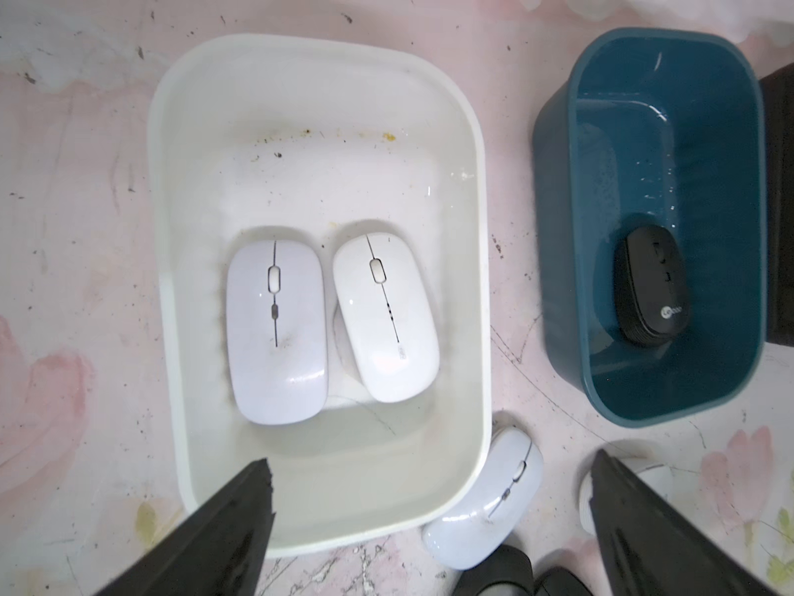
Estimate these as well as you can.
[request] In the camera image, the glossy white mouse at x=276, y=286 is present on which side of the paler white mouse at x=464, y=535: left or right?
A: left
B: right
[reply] A
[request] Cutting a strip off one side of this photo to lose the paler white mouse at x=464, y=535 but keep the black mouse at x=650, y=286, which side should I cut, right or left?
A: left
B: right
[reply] A
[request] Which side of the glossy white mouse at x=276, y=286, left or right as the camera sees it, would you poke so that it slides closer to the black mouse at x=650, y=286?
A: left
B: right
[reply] A
